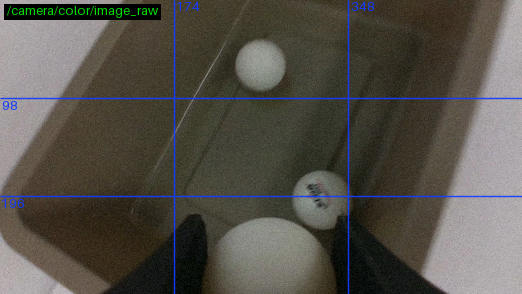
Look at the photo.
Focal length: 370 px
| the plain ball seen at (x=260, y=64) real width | 4.1 centimetres |
